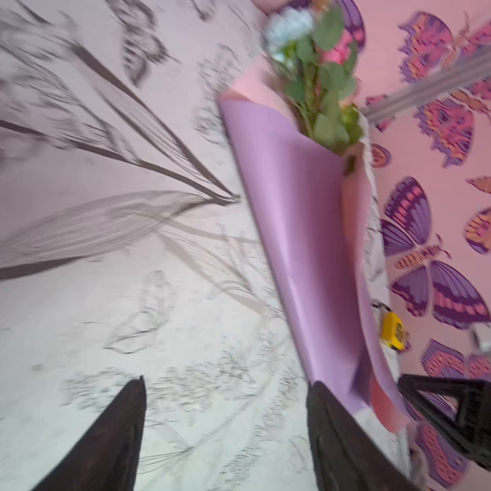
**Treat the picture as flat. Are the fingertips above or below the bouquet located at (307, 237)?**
below

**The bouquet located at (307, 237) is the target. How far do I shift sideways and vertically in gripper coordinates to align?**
right: 4.1 in, then down: 2.5 in

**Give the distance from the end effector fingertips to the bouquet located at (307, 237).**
10.7 in

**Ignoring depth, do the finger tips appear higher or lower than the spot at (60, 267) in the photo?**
lower

